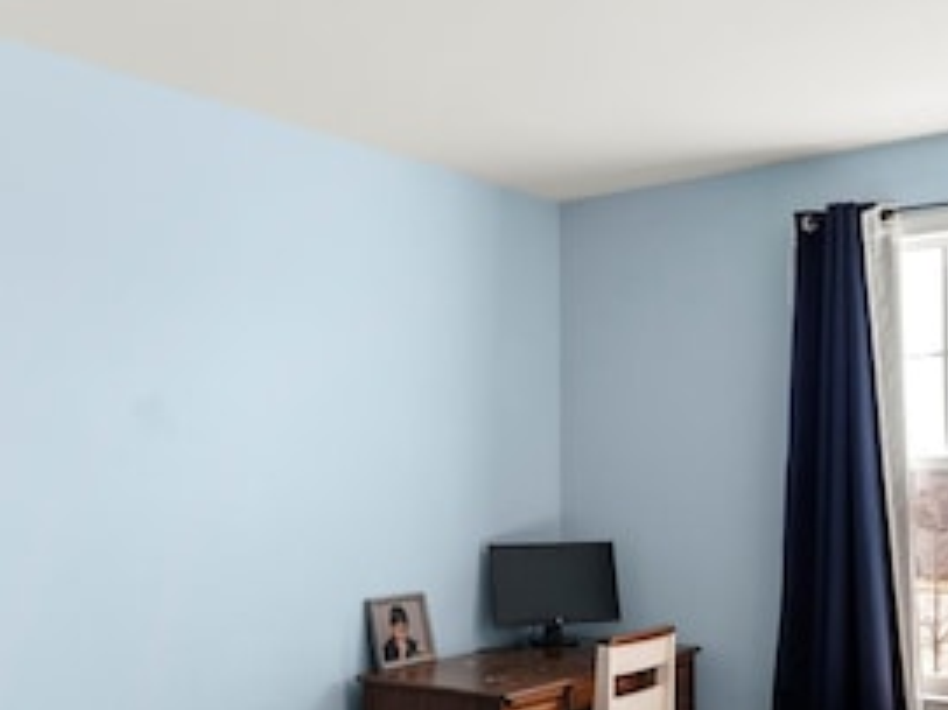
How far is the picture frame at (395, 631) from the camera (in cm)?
403.9
